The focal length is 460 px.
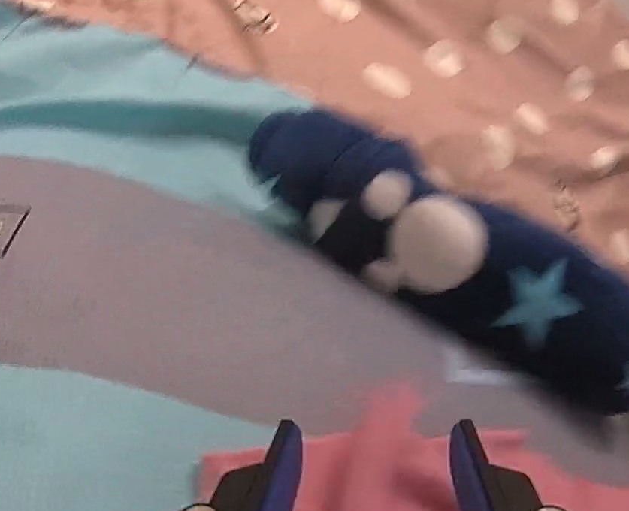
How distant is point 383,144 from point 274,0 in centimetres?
44.5

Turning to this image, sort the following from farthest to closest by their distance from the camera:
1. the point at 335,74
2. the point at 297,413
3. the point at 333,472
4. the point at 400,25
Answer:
the point at 400,25 → the point at 335,74 → the point at 297,413 → the point at 333,472

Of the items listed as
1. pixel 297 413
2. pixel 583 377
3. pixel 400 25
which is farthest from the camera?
pixel 400 25

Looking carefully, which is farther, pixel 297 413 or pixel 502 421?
pixel 502 421

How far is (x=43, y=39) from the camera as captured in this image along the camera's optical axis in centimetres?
37.4

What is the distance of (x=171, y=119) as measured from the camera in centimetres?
38.3

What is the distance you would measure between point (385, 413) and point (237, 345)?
79 millimetres

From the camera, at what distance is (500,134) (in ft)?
2.218

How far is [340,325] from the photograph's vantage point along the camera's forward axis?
0.835 feet

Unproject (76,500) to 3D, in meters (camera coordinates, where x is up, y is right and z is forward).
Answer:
(-0.082, -0.088, 0.131)

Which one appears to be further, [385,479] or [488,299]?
[488,299]

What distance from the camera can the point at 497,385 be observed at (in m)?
0.273

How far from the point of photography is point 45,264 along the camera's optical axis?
21.1cm

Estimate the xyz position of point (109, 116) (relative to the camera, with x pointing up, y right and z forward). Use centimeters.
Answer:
(12.1, -17.6, 35.5)

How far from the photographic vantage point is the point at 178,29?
0.514m

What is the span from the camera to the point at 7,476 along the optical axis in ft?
0.424

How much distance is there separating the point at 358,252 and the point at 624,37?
0.989 metres

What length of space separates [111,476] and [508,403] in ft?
0.765

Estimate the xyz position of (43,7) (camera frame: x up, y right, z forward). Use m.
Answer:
(0.298, -0.324, 0.416)

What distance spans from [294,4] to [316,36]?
3.19 inches

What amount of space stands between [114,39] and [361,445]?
17.35 inches

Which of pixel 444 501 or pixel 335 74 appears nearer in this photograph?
pixel 444 501

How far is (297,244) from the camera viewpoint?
0.321m
